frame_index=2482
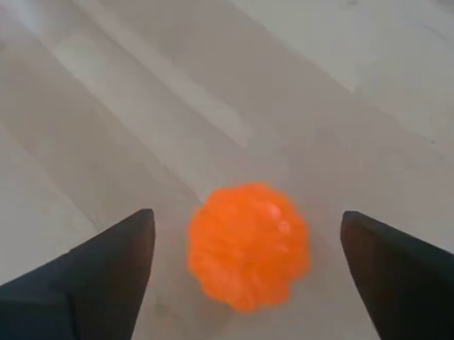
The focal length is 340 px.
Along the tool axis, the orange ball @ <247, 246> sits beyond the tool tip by eighteen millimetres.
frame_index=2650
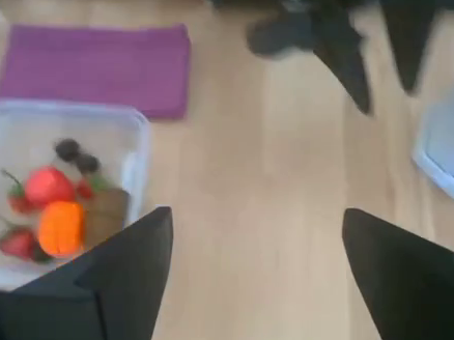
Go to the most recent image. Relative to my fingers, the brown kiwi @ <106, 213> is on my left.
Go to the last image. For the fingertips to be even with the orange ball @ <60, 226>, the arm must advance one hundred seventy-eight millimetres.
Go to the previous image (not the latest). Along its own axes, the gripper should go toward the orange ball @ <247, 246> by zero millimetres left and seventeen millimetres down.
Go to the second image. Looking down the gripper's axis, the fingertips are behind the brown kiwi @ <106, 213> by one hundred ninety-one millimetres.
